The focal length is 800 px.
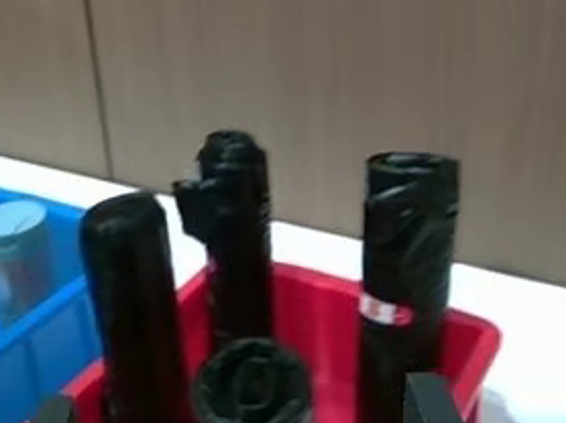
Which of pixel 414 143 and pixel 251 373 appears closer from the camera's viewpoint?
pixel 251 373

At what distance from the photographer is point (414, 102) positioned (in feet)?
1.920

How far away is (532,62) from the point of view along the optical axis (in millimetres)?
534

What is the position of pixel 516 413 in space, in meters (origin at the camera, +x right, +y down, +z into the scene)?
(0.134, 0.116, 0.483)

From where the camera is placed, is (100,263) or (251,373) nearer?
(251,373)

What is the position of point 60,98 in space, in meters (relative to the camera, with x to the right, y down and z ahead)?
(-0.214, -0.109, 0.751)

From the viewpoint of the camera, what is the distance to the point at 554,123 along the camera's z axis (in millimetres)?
545

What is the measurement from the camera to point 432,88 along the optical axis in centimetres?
57.4

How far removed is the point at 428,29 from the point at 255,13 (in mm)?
137

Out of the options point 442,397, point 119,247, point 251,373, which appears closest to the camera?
point 442,397

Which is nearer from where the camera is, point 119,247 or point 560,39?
point 119,247

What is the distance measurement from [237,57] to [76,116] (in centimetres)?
20.0

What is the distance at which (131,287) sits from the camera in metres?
0.358

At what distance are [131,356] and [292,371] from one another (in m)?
0.131

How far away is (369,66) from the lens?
0.589 meters

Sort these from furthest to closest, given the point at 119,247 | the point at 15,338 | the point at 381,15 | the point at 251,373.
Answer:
the point at 381,15, the point at 15,338, the point at 119,247, the point at 251,373

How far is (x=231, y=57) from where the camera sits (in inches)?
25.27

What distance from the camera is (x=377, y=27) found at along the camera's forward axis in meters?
0.572

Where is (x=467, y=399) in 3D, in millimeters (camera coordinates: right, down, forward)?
(85, 88, 389)

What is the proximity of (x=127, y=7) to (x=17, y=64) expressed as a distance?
0.518 ft

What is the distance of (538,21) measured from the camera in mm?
519

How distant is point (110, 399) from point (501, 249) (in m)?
0.331

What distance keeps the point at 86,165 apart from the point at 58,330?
33.1 centimetres
